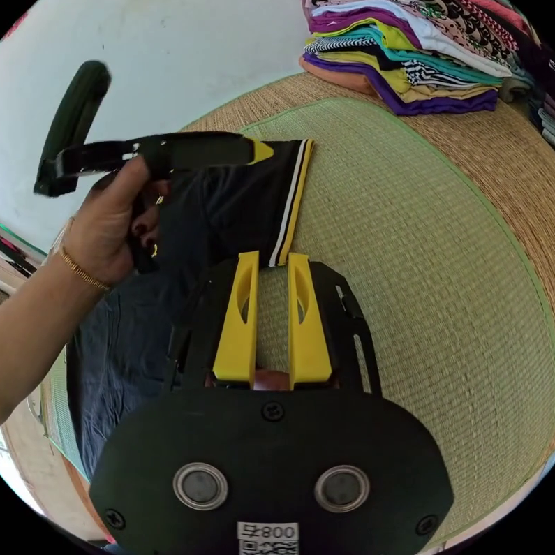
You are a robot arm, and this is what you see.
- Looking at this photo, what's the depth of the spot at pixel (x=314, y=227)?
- 7.7 in
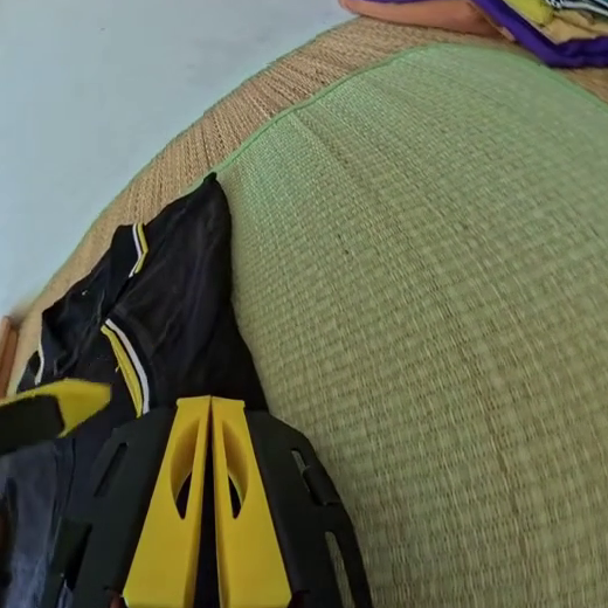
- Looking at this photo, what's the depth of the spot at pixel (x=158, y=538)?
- 2.0 in
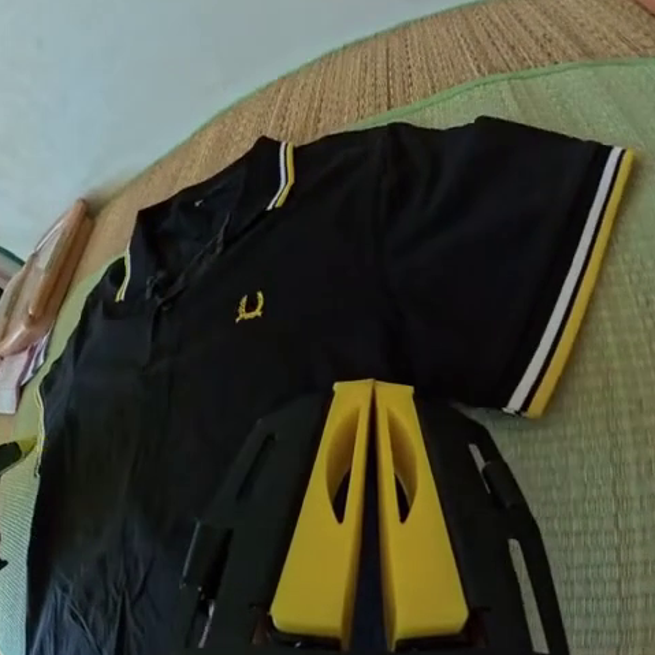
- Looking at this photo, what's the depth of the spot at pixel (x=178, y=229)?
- 18.2 in
